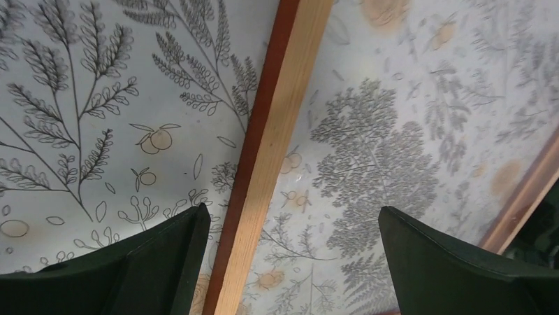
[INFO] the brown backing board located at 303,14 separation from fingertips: 88 mm
